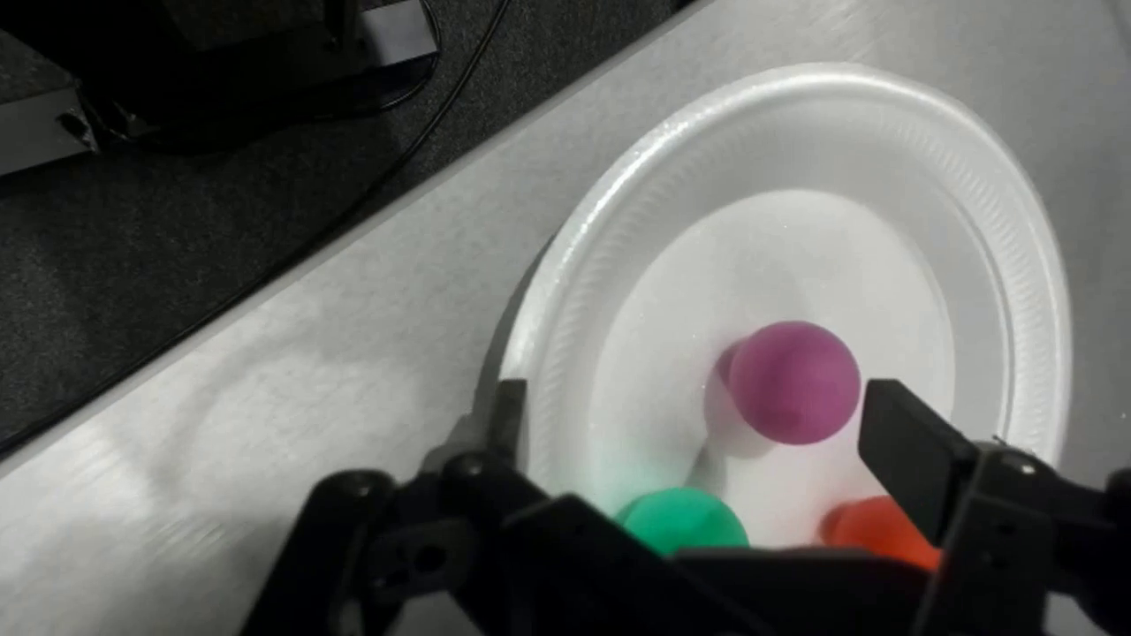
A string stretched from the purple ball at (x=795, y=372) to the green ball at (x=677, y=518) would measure 5.6cm.
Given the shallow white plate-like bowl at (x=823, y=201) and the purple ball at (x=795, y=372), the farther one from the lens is the shallow white plate-like bowl.
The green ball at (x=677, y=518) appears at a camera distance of 19.4cm.
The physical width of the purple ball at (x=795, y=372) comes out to 3.7cm.
